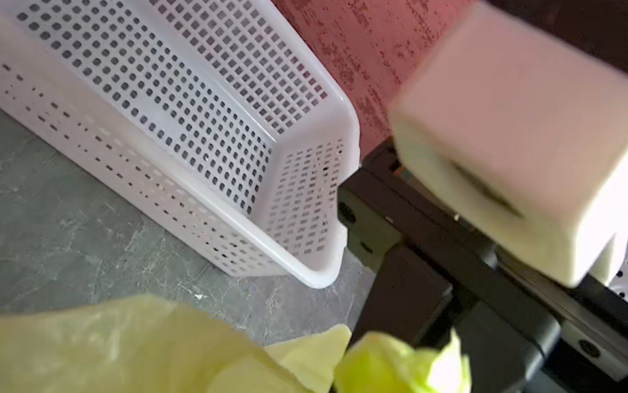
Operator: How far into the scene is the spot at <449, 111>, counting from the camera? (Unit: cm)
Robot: I'd estimate 5.9 centimeters.
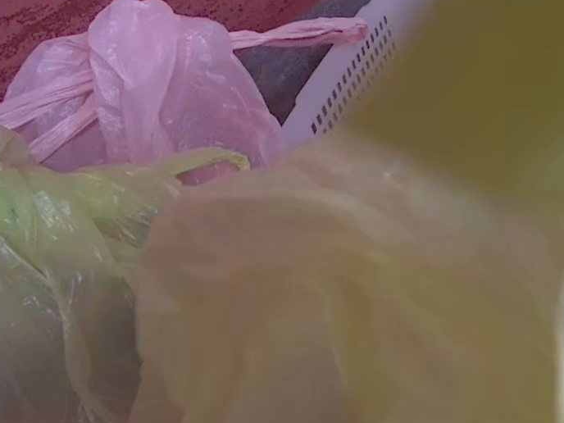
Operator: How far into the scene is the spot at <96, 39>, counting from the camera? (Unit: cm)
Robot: I'd estimate 40.6 centimeters.
